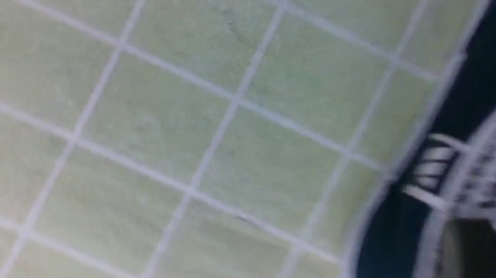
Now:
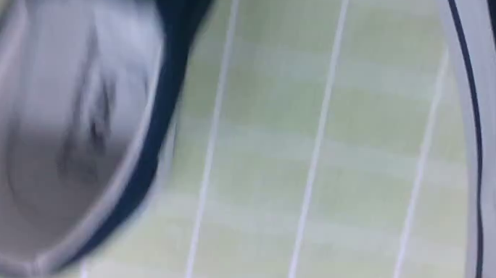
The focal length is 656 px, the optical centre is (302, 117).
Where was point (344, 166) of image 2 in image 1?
out of view
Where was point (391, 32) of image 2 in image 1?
out of view
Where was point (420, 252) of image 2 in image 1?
out of view
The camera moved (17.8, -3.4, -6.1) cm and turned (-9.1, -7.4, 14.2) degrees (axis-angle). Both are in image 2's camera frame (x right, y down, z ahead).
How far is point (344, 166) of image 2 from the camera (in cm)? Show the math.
Same point in image 1: out of view, so can't triangulate
Depth ≈ 30.8 cm
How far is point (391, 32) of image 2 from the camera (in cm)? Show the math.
Same point in image 1: out of view, so can't triangulate
Depth ≈ 29.8 cm
